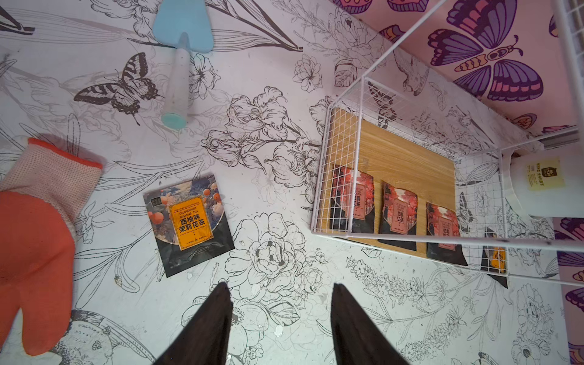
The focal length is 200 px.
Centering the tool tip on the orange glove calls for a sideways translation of 23cm to the left.
